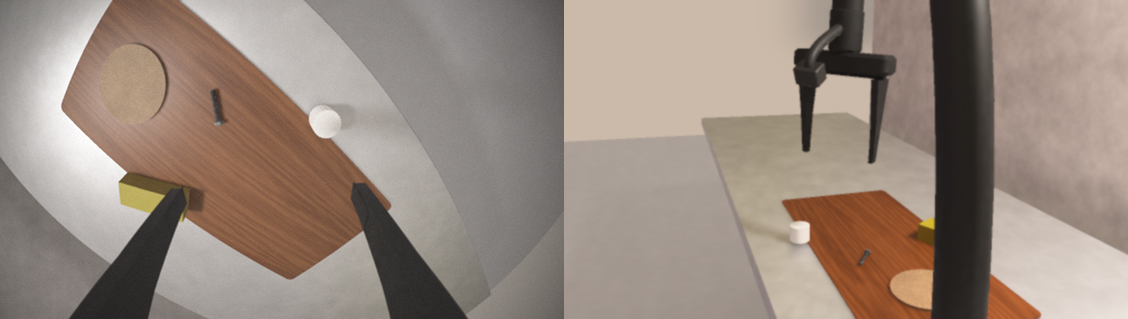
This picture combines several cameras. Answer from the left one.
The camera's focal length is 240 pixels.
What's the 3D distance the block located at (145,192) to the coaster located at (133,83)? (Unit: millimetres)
135mm

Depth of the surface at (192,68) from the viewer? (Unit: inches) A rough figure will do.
9in

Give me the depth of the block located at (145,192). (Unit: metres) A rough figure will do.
0.27m

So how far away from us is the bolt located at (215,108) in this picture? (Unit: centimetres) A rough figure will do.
25cm

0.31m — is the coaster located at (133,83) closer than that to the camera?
Yes

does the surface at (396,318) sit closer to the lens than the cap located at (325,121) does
Yes

